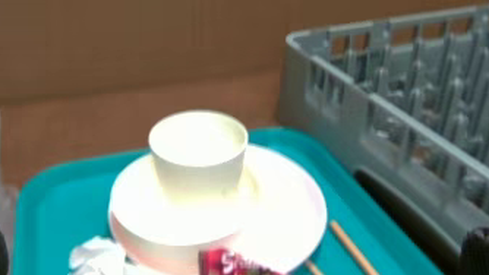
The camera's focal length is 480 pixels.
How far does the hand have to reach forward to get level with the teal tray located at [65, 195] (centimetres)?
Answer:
28.1 centimetres
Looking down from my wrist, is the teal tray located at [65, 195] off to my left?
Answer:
Yes
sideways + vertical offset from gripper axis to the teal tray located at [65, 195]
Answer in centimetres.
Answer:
Left: 15.9 centimetres; down: 22.4 centimetres
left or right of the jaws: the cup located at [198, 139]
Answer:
Left
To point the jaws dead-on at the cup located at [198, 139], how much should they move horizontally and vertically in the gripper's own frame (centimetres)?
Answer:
Left: 2.8 centimetres; down: 13.9 centimetres
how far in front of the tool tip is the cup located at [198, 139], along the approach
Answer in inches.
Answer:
9.7 inches
